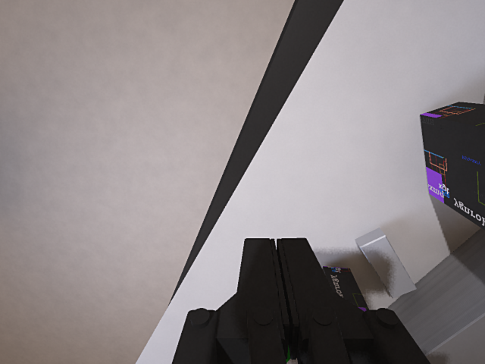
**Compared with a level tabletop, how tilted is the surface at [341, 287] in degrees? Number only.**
90

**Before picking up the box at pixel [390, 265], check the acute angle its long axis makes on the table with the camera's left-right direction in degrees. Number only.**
55

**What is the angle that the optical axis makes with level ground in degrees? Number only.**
68

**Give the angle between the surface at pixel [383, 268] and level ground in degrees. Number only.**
0

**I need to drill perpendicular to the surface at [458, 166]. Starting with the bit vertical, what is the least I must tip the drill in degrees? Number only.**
90

